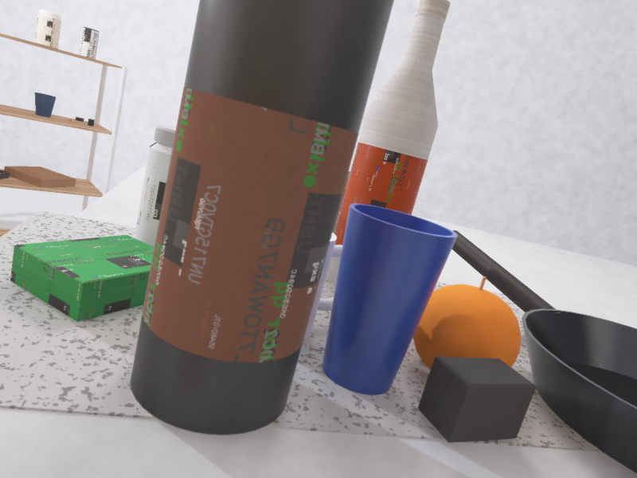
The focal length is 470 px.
I'm trying to tell which is farther from the camera, the box at (85, 274) or the bottle at (397, 129). The bottle
Estimate the distance from the camera to the cup at (381, 294). In m, please. Roughly 0.281 meters
From this vantage point, how far off is the block at (475, 398), in m? Roughly 0.269 meters
